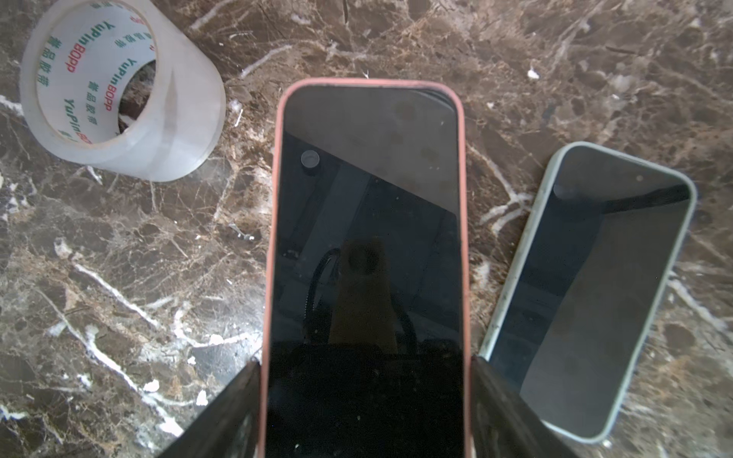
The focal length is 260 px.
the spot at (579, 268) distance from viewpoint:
6in
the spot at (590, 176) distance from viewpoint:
6in
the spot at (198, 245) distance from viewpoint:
7in
